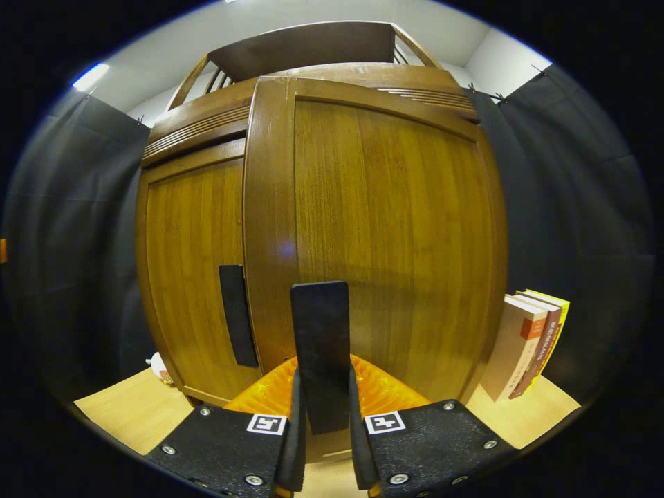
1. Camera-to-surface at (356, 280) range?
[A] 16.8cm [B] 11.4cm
[A] 16.8cm
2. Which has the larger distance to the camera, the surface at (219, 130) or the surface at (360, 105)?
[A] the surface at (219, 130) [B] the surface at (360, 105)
[A] the surface at (219, 130)
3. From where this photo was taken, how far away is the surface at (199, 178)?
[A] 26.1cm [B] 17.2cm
[A] 26.1cm
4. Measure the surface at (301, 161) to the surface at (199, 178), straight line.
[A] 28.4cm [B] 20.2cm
[B] 20.2cm
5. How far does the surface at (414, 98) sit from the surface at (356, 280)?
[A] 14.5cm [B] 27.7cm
[B] 27.7cm
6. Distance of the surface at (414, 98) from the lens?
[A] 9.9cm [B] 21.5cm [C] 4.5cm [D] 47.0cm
[B] 21.5cm
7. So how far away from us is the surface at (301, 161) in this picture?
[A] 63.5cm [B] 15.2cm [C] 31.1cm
[B] 15.2cm
